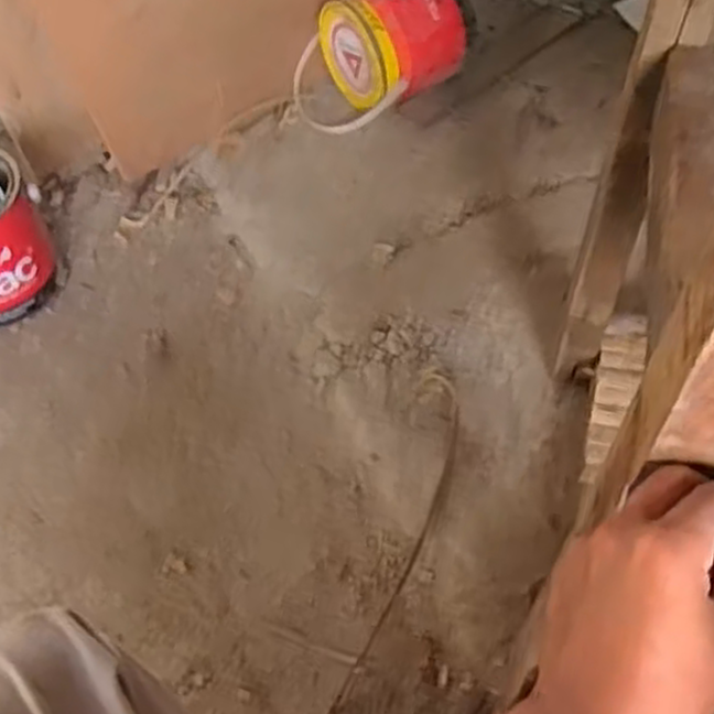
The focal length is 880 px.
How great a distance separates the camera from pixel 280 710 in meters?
0.79

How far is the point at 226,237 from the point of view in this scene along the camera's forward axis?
1.09m

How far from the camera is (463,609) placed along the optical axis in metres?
0.82

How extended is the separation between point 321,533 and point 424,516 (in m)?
0.10

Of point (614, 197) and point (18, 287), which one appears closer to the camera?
point (614, 197)

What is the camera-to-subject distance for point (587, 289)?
80.7 centimetres

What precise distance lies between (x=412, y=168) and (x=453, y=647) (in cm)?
59.6

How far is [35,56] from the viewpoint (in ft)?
3.50

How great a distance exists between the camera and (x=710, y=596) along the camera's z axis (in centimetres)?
35.2

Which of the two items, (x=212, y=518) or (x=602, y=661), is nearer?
(x=602, y=661)

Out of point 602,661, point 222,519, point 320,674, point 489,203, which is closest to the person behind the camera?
point 602,661

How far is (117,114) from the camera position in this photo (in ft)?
3.72

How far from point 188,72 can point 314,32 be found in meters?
0.18

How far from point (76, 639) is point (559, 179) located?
0.81 metres

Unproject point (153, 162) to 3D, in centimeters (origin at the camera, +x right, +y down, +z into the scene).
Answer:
(-27.0, -25.8, 116.0)

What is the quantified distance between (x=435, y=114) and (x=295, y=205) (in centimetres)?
25.5

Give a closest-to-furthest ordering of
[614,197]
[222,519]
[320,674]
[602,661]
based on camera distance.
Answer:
1. [602,661]
2. [614,197]
3. [320,674]
4. [222,519]

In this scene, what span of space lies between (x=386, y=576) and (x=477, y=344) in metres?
0.28

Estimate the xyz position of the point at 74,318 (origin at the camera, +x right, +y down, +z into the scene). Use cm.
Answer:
(-34.0, -4.6, 105.1)

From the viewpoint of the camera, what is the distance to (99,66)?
3.650 feet

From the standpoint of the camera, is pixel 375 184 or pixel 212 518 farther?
pixel 375 184

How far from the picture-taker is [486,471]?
881 millimetres

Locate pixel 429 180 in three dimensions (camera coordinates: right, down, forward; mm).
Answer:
(91, -225, 1114)
